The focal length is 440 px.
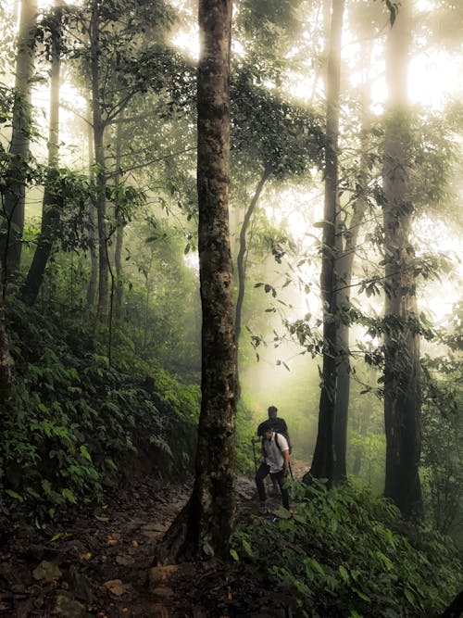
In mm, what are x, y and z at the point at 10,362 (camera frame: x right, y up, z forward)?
(-2763, -672, 5465)

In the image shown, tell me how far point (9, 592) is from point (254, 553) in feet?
7.23

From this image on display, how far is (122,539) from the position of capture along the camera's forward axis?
4.97m

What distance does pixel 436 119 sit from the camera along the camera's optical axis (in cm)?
1122

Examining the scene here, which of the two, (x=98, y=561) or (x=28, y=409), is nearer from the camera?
(x=98, y=561)

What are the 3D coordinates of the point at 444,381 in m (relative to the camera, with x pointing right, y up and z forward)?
(6.73, -2.29, 13.83)

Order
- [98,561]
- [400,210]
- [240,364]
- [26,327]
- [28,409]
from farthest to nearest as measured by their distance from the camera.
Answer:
[240,364] > [400,210] > [26,327] > [28,409] > [98,561]

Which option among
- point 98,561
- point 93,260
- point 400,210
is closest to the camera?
point 98,561

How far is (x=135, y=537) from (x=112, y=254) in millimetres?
19706

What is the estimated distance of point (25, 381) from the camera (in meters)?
5.89

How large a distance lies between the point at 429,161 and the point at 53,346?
33.6 ft

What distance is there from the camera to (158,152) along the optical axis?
14930mm

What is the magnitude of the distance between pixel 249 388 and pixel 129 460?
695 inches

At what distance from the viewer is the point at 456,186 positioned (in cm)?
1582

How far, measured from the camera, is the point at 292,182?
1415 centimetres

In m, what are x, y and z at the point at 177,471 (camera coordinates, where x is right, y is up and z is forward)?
(-1.00, -2.99, 8.07)

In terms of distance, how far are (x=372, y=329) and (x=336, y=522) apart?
12.8ft

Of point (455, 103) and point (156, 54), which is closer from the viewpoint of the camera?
point (156, 54)

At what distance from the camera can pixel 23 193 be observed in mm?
9086

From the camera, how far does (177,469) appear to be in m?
8.10

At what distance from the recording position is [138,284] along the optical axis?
1727cm

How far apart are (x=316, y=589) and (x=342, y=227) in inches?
271

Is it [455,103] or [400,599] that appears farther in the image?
[455,103]
